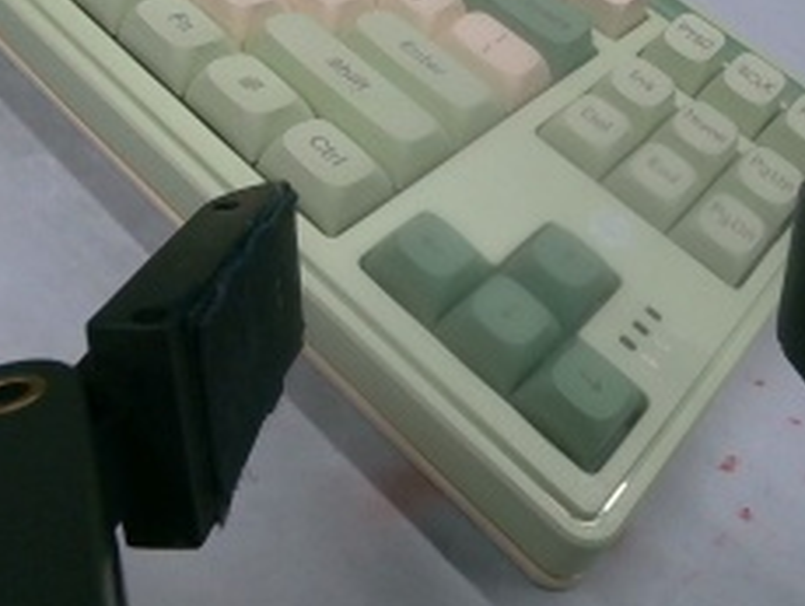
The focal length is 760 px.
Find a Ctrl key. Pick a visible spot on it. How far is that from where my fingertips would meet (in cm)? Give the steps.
Where the fingertips would meet: at (541, 254), depth ~ 11.2 cm
Ctrl key: at (316, 159), depth ~ 15.0 cm
Forward = object depth - fingertip depth = 15.0 - 11.2 = 3.8 cm
Right of the fingertips ~ -4.1 cm
Down from the fingertips ~ -1.6 cm
Distance = sqrt(forward**2 + right**2 + down**2) = sqrt(3.8**2 + (-4.1)**2 + (-1.6)**2) = 5.8 cm
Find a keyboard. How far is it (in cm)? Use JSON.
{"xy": [306, 12], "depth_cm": 18.3}
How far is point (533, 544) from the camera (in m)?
0.13
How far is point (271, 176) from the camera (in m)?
0.15
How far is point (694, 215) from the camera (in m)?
0.17
